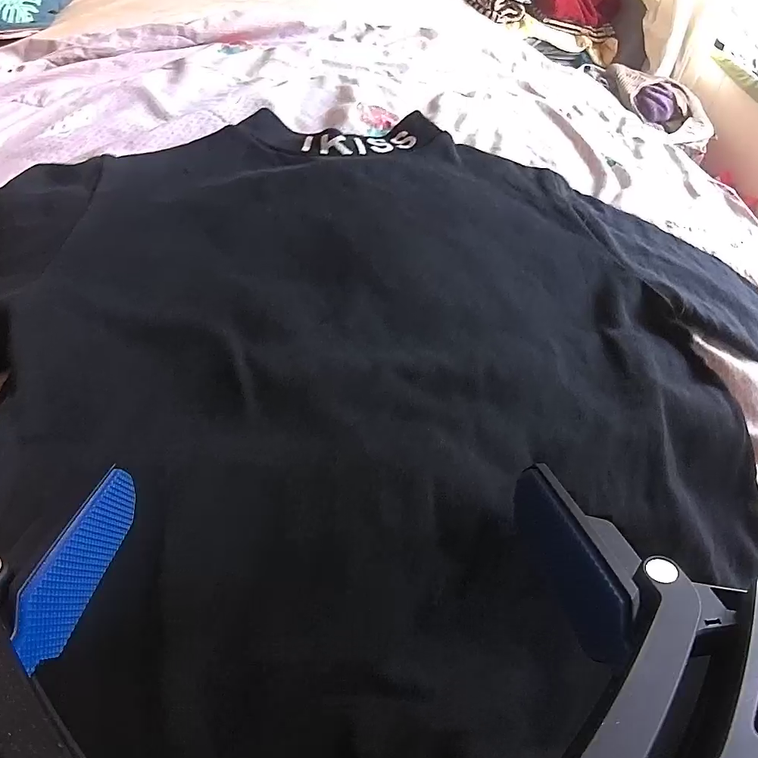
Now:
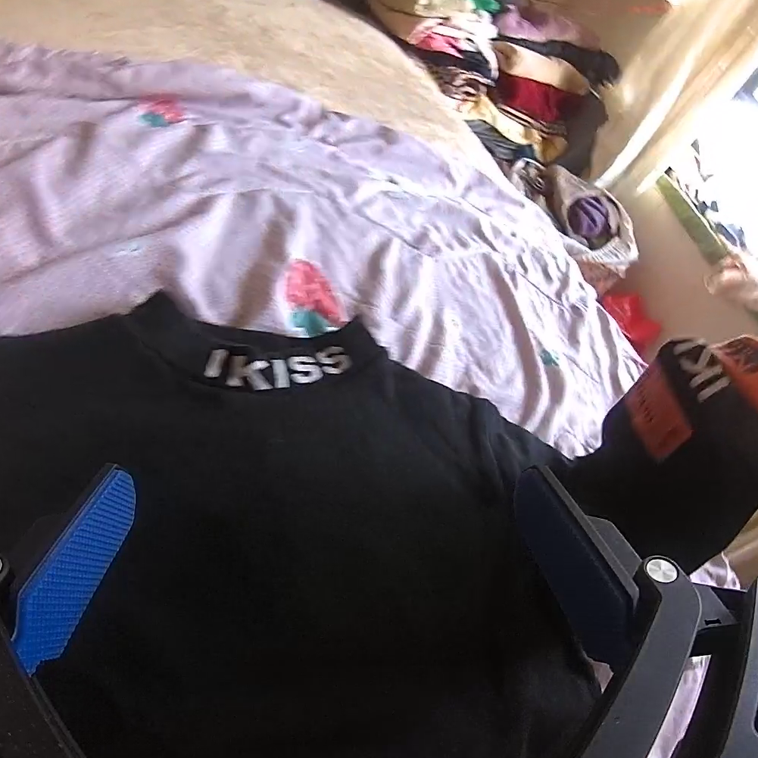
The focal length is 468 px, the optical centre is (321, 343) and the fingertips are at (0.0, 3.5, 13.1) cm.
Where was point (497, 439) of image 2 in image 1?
[570, 197]
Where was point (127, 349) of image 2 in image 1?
[239, 141]
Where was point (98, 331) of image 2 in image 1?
[215, 136]
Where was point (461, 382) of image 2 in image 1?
[527, 164]
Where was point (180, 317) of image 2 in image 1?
[279, 121]
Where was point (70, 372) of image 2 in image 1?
[197, 158]
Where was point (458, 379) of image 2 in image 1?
[525, 165]
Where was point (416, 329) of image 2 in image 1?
[480, 138]
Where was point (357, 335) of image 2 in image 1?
[419, 122]
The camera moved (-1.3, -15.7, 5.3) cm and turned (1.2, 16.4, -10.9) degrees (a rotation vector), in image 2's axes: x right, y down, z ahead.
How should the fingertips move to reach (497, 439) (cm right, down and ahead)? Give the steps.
Match in image 1: (570, 197)
Lens distortion: too large to triangulate
Depth by eye ≈ 32.8 cm
Right of the camera ≈ 13.3 cm
Down from the camera ≈ 7.2 cm
From the fingertips = (right, down, depth) − fingertips = (13.3, 7.2, 32.8) − (0.0, 3.5, 13.1) = (13.3, 3.7, 19.7) cm
Between the fingers? no
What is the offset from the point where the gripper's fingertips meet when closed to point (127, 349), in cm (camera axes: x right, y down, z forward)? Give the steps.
Match in image 1: (239, 141)
Lens distortion: too large to triangulate
Depth by eye ≈ 23.2 cm
Right of the camera ≈ -10.2 cm
Down from the camera ≈ 0.3 cm
From the fingertips = (right, down, depth) − fingertips = (-10.2, 0.3, 23.2) − (0.0, 3.5, 13.1) = (-10.2, -3.2, 10.1) cm
Between the fingers? no
